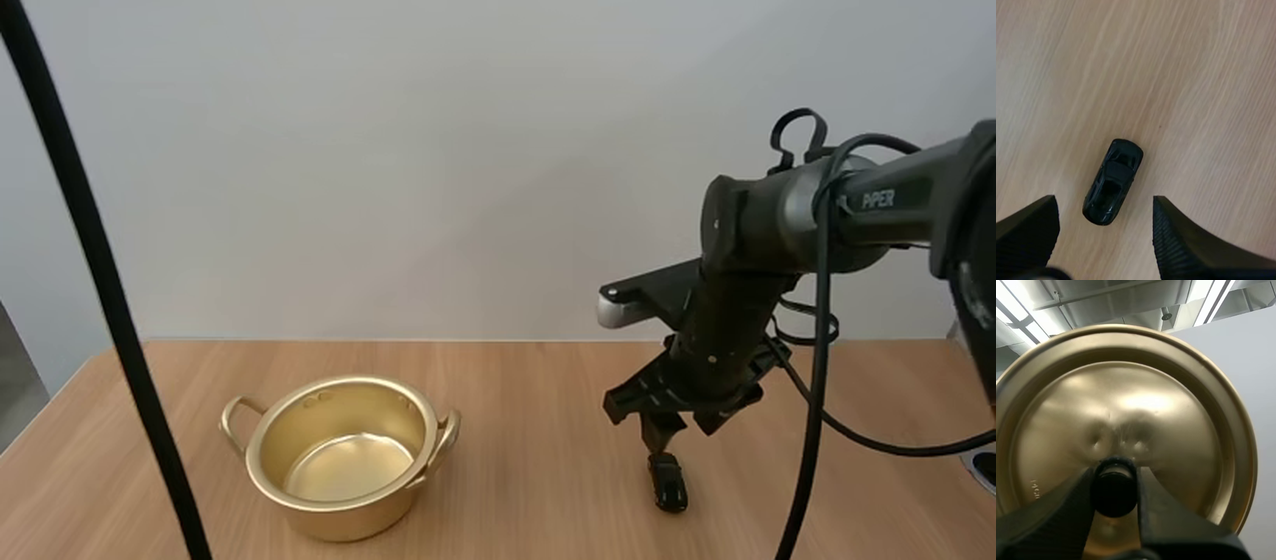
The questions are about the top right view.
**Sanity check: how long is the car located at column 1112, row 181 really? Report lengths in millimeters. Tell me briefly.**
About 74 mm, I think.

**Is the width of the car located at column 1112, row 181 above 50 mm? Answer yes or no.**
no

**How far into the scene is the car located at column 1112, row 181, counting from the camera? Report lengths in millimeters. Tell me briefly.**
Somewhere near 183 mm.

